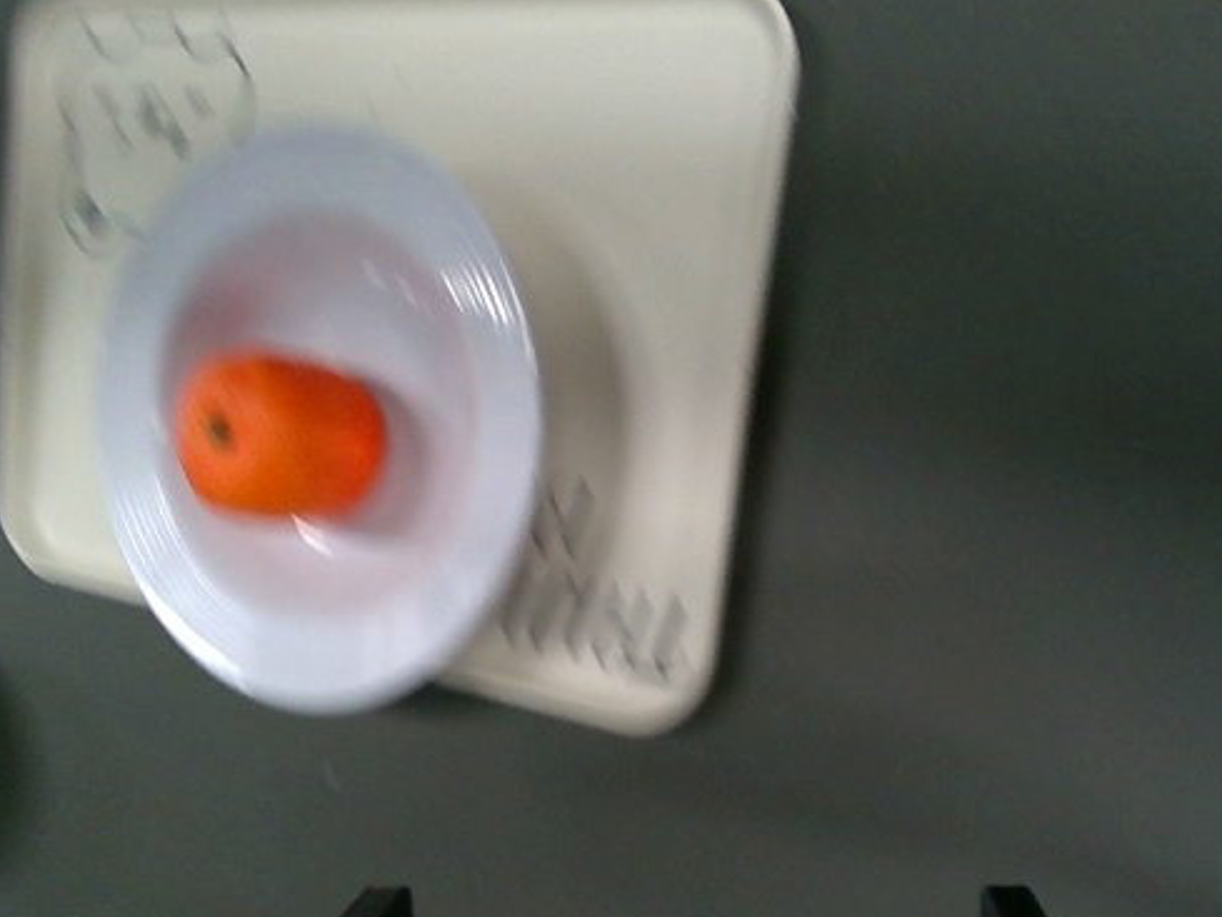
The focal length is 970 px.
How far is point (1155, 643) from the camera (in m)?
0.303
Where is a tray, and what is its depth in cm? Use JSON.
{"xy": [673, 276], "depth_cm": 34.9}
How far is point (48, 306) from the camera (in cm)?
46.4
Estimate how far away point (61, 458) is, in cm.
46.8
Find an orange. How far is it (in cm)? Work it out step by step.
Pixel: (281, 436)
Edges: (269, 520), (290, 359)
Size in pixels = sqrt((290 - 269)**2 + (520 - 359)**2) = 162 px
Real size ~ 6.2 cm
Distance = focal length * real size / size in pixels = 970 * 6.2 / 162 = 37.1 cm
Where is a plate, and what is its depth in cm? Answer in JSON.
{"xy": [473, 353], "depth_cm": 35.9}
